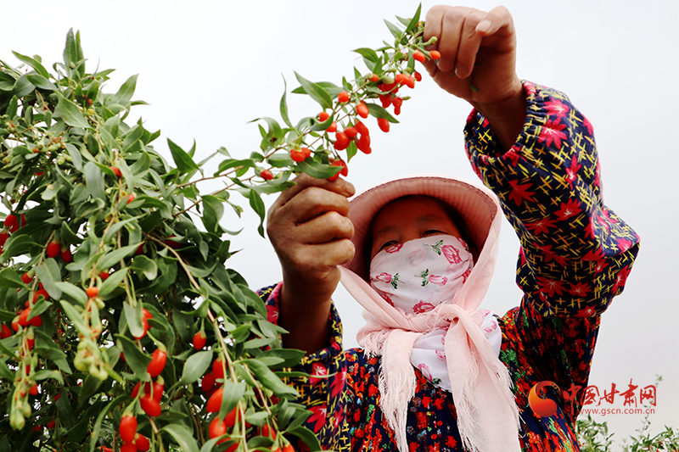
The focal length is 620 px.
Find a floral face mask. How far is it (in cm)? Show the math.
Location: (421, 272)
Edge pixels: (372, 286), (473, 258)
Span in pixels = √((473 − 372)² + (286 − 258)²) = 105 px
Real span ≈ 15.5 cm
Depth = focal length × real span / span in pixels = 620 × 15.5 / 105 = 91.5 cm
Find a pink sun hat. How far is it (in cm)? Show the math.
Location: (429, 186)
Edge pixels: (351, 220), (496, 198)
Span in pixels = √((496 − 351)² + (220 − 198)²) = 147 px
Real span ≈ 23.7 cm
Depth = focal length × real span / span in pixels = 620 × 23.7 / 147 = 100.0 cm
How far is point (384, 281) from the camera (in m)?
0.934
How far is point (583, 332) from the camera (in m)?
0.797
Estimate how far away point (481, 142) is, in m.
0.733
